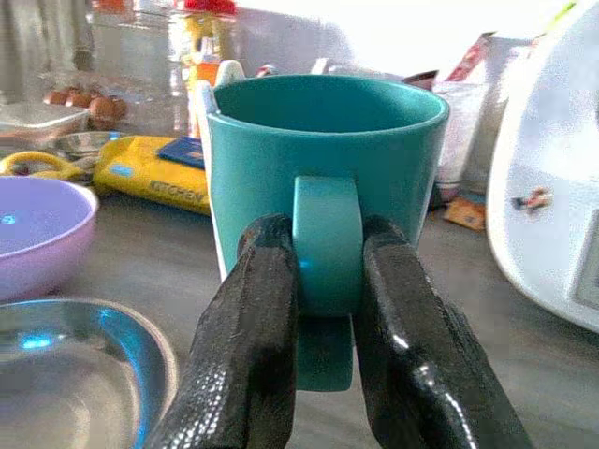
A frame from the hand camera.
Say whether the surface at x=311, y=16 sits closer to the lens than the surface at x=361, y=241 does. no
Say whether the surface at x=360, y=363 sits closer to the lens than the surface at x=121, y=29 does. yes
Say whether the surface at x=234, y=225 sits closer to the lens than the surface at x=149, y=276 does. yes
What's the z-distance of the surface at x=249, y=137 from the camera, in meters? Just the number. 0.095
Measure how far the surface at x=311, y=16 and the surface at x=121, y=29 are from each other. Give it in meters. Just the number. 0.396
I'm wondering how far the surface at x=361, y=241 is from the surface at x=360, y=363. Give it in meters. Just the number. 0.024
